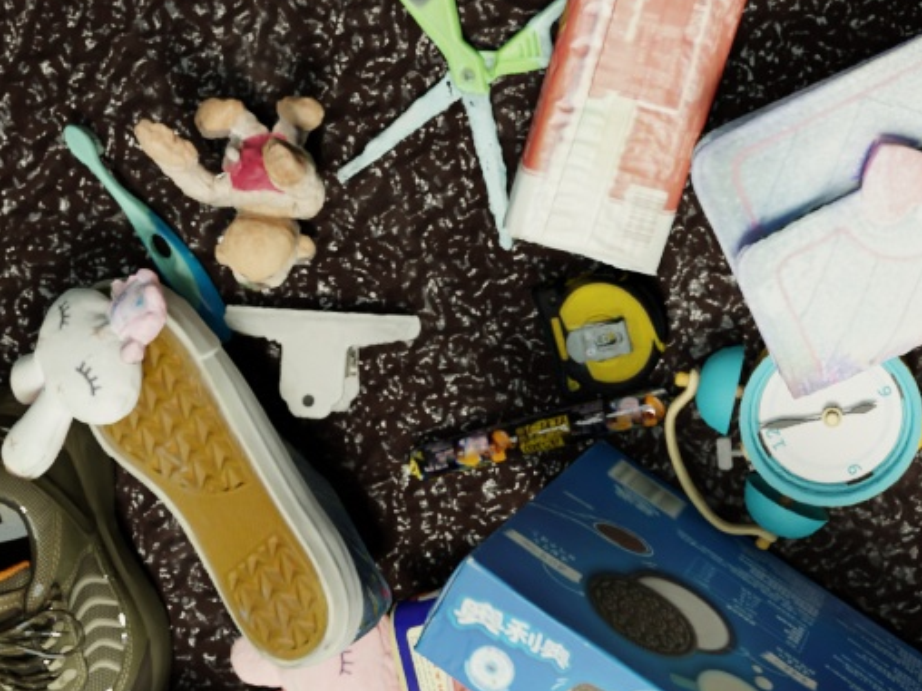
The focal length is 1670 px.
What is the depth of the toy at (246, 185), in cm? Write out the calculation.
Edge pixels: (238, 100), (240, 283)
True span ~ 8.9 cm
Span in the image = sqrt((240 - 238)**2 + (283 - 100)**2) = 183 px
Distance from the camera = focal length * true span / span in the image = 1670 * 8.9 / 183 = 81.2 cm
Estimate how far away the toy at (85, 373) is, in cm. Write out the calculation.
Edge pixels: (114, 281), (45, 473)
True span ~ 10.1 cm
Span in the image = sqrt((114 - 45)**2 + (473 - 281)**2) = 204 px
Distance from the camera = focal length * true span / span in the image = 1670 * 10.1 / 204 = 82.7 cm
